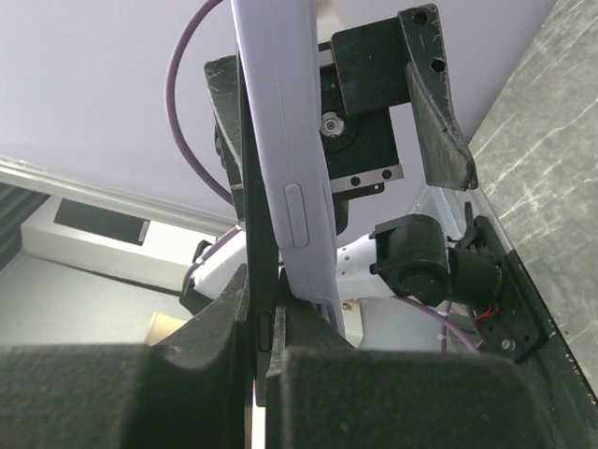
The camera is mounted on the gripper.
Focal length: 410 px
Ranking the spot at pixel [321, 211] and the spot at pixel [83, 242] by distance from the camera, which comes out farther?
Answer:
the spot at pixel [83, 242]
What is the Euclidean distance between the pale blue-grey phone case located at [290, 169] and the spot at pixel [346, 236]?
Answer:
76.2 centimeters
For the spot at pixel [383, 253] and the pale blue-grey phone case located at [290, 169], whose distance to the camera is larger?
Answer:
the spot at pixel [383, 253]
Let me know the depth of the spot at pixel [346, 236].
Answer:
84.6 centimeters
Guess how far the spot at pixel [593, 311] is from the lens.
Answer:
35.6 centimeters
